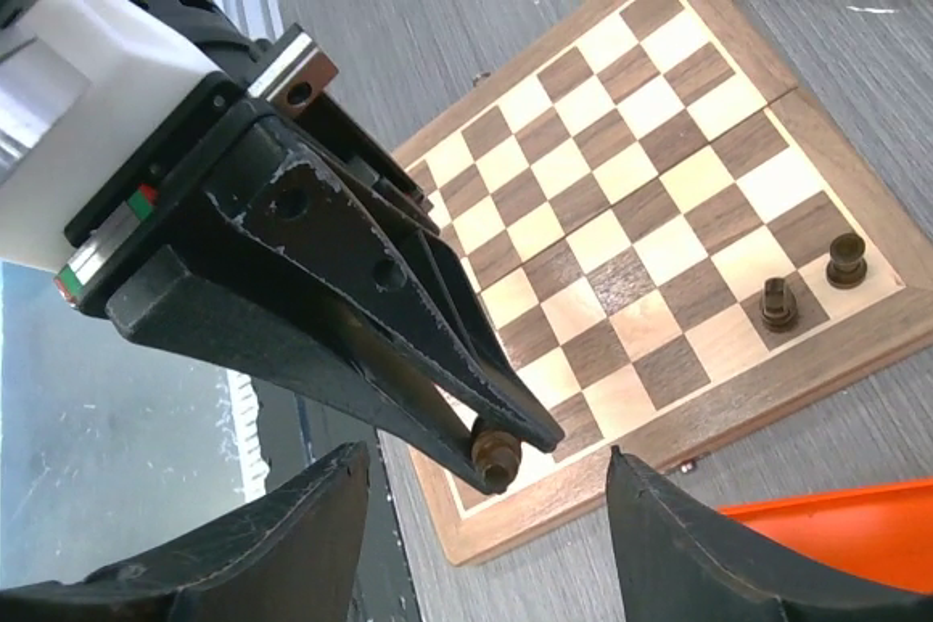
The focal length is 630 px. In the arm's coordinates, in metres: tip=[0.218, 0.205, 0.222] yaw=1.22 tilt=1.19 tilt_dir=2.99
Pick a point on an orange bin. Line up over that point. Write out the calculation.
Orange bin: at (925, 534)
Where the gripper would land: (669, 515)
Error right in the picture ≈ 0.113 m
Error up in the picture ≈ -0.012 m
Picture right, in the arm's axes = (cos(yaw), sin(yaw)) = (cos(1.22), sin(1.22)) = (0.344, 0.939)
Picture up, in the arm's axes = (-sin(yaw), cos(yaw)) = (-0.939, 0.344)
Move = error right × picture right + error up × picture up = 0.113 × (0.344, 0.939) + (-0.012) × (-0.939, 0.344) = (0.050, 0.102) m
New position = tip + move = (0.218, 0.205) + (0.050, 0.102) = (0.268, 0.307) m
Distance to move = √(0.050² + 0.102²) = 0.114 m
Lined up to begin with (within 0.02 m)? 0.114 ≥ 0.02, so no
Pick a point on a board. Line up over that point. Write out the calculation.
Board: at (644, 169)
Where the gripper would land: (669, 515)
Error right in the picture ≈ 0.005 m (measured parallel to the ground, though from here the point appears left of the landing spot)
Error up in the picture ≈ 0.189 m
Picture right, in the arm's axes = (cos(yaw), sin(yaw)) = (cos(1.22), sin(1.22)) = (0.344, 0.939)
Picture up, in the arm's axes = (-sin(yaw), cos(yaw)) = (-0.939, 0.344)
Move = error right × picture right + error up × picture up = 0.005 × (0.344, 0.939) + 0.189 × (-0.939, 0.344) = (-0.176, 0.070) m
New position = tip + move = (0.218, 0.205) + (-0.176, 0.070) = (0.042, 0.275) m
Distance to move = √((-0.176)² + 0.070²) = 0.189 m
Lined up to begin with (within 0.02 m)? 0.189 ≥ 0.02, so no
